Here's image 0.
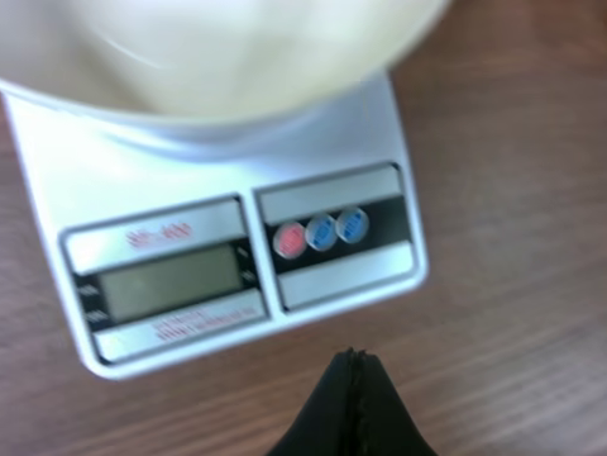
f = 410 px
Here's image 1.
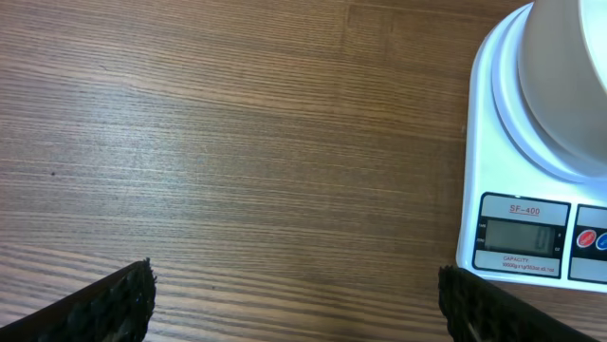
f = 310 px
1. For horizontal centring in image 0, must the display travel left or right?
right
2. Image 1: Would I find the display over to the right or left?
right
